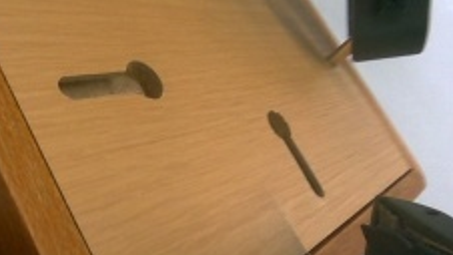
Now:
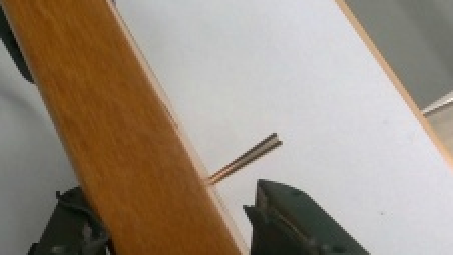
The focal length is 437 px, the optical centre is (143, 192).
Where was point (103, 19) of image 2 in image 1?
moved
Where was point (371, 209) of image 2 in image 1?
out of view
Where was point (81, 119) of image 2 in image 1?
moved
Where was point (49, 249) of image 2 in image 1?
on the gripper
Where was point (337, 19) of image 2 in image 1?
out of view
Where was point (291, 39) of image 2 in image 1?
out of view
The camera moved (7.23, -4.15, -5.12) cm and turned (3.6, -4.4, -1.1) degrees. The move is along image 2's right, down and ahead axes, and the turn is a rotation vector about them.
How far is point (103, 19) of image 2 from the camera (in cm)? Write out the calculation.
In image 1: it moved, so can't triangulate
Estimated depth ≈ 9.3 cm
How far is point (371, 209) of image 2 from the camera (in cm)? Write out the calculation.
In image 1: out of view, so can't triangulate
Estimated depth ≈ 32.0 cm
